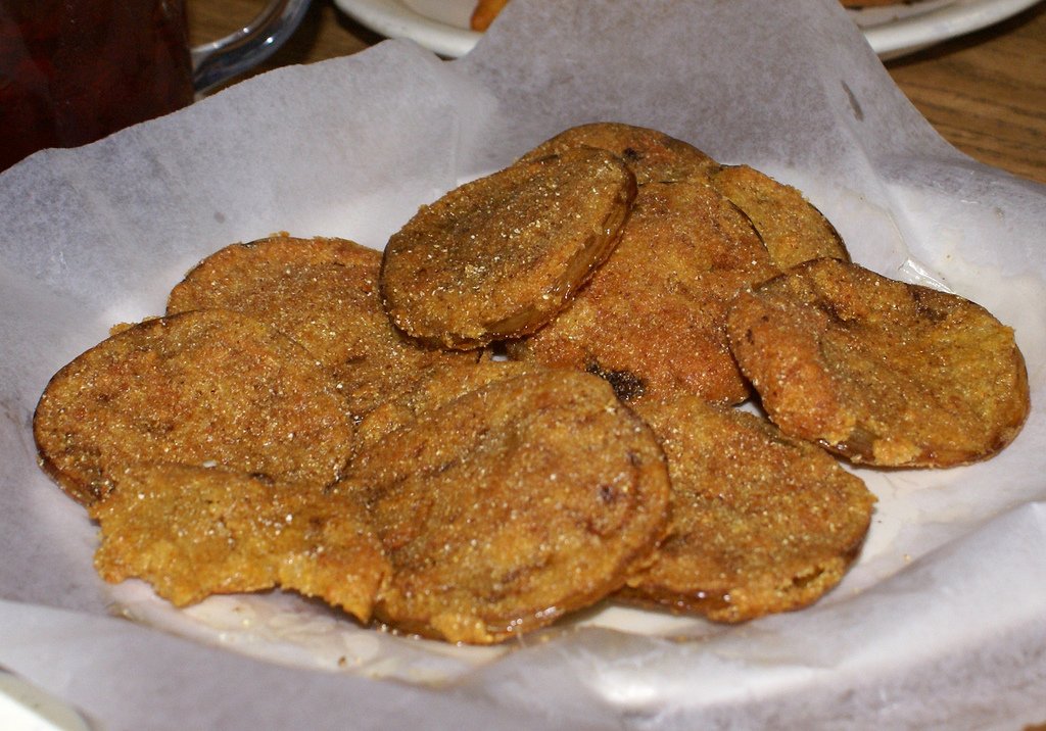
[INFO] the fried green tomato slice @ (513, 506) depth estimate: 14 inches
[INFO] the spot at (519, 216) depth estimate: 16 inches
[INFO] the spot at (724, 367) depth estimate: 16 inches
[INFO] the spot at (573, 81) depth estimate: 20 inches
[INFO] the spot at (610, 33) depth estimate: 20 inches
